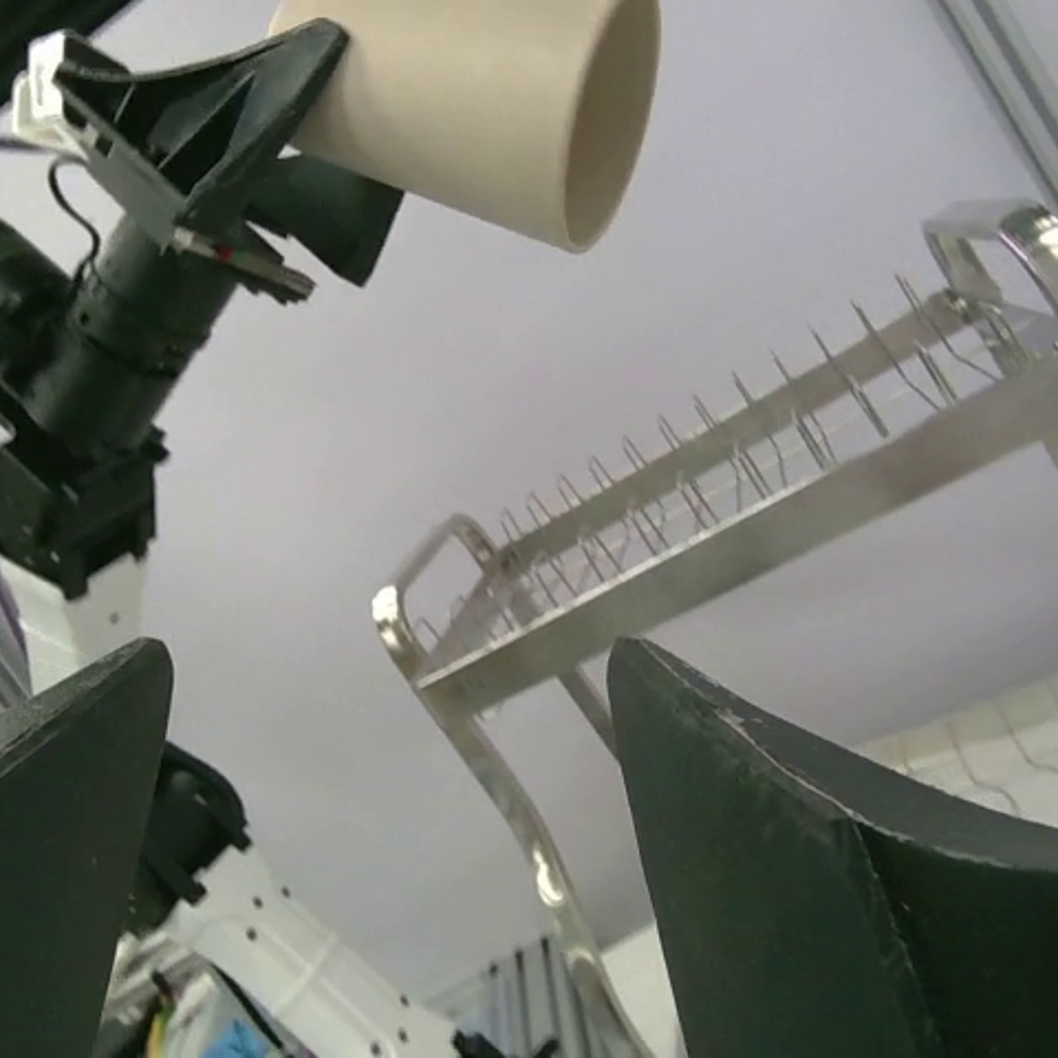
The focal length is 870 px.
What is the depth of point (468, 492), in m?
0.79
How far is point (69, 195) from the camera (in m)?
0.76
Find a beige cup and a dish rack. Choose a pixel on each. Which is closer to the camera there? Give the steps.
Beige cup: pixel (494, 109), depth ≈ 28.4 cm
Dish rack: pixel (975, 342), depth ≈ 57.4 cm
Comparison: 28.4 < 57.4
Answer: beige cup
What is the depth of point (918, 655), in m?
0.78
